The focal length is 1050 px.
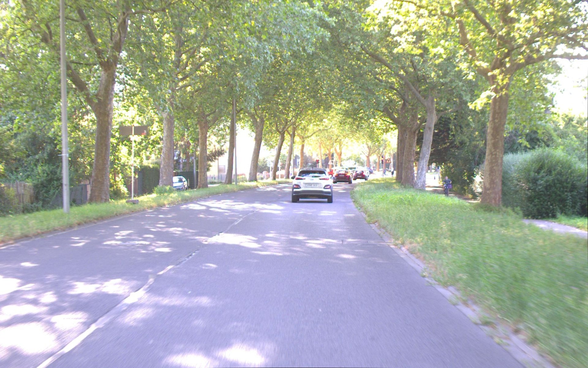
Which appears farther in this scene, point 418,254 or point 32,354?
point 418,254

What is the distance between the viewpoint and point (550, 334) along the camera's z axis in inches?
343

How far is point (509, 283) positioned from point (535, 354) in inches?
63.5

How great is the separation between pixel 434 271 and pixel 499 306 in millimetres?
4098

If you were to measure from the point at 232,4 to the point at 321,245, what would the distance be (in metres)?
20.7

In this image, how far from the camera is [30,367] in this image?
794 centimetres

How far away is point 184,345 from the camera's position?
29.3ft

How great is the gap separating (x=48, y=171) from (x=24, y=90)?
17645 millimetres

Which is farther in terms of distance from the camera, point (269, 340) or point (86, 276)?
point (86, 276)

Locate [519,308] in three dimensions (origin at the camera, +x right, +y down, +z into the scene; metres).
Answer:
(2.14, 1.20, 9.88)

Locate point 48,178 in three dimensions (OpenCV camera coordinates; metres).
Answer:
(-12.57, -0.07, 54.13)

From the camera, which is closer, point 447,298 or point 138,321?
point 138,321

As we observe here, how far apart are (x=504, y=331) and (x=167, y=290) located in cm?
452

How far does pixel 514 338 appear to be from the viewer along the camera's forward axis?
369 inches

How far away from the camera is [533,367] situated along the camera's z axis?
7906mm

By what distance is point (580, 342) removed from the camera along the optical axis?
23.8 ft

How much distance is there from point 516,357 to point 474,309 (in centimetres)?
292

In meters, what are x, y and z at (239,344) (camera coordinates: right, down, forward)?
(-0.46, 1.40, 9.01)

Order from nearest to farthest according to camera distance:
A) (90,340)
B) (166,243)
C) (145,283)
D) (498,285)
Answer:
(90,340), (498,285), (145,283), (166,243)

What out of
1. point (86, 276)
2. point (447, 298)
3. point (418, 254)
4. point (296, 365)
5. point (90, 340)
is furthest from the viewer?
point (418, 254)

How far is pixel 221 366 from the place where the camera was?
8.03 metres

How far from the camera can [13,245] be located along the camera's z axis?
19456 mm

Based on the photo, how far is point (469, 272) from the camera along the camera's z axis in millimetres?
12911
